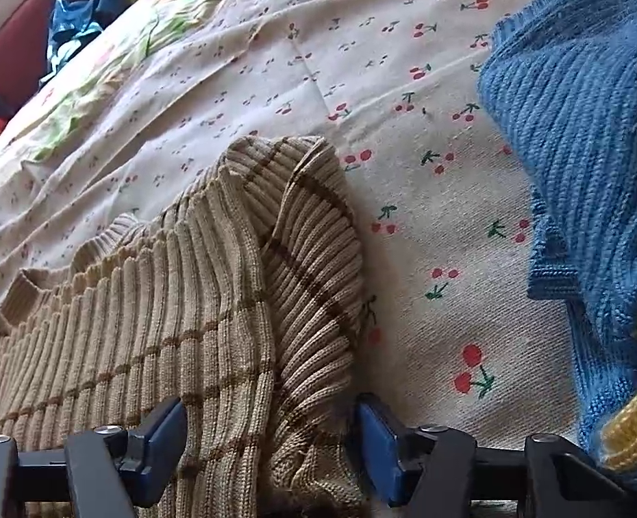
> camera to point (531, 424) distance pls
12.2 centimeters.
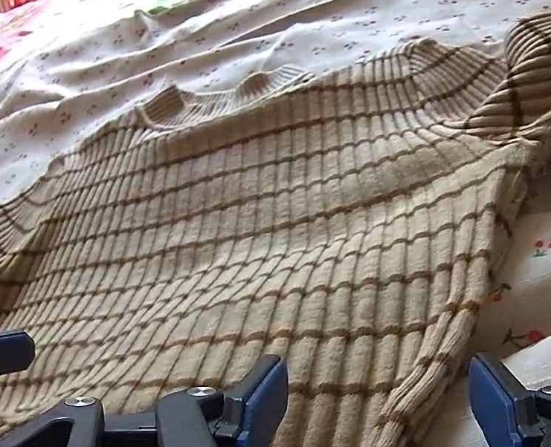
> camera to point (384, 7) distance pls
50.9 centimeters.
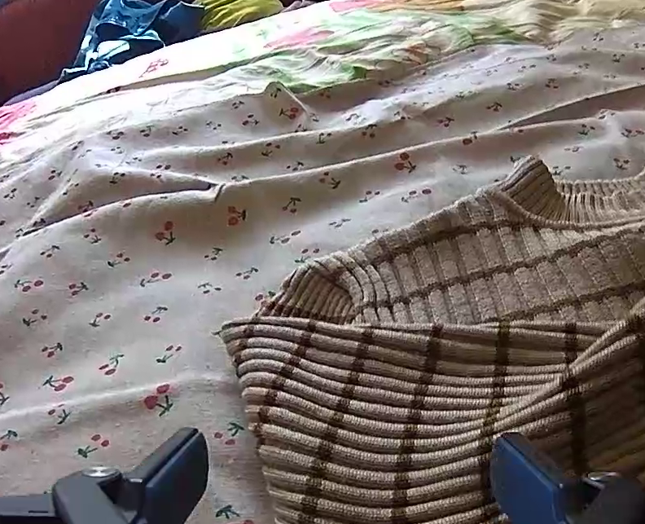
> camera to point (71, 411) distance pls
24.8 centimeters.
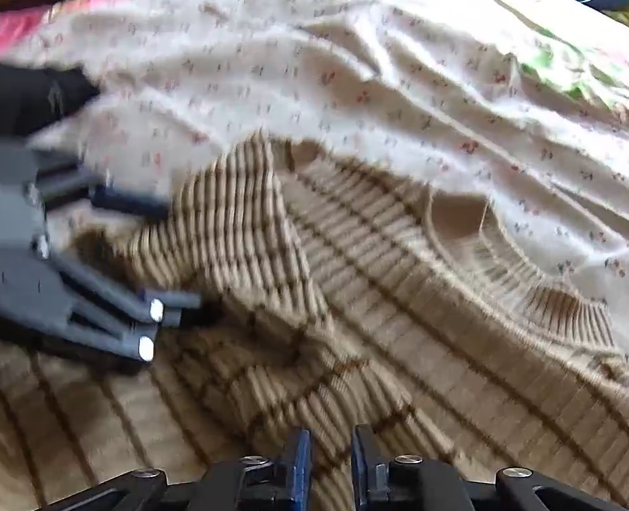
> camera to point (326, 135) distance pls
41.5 centimeters.
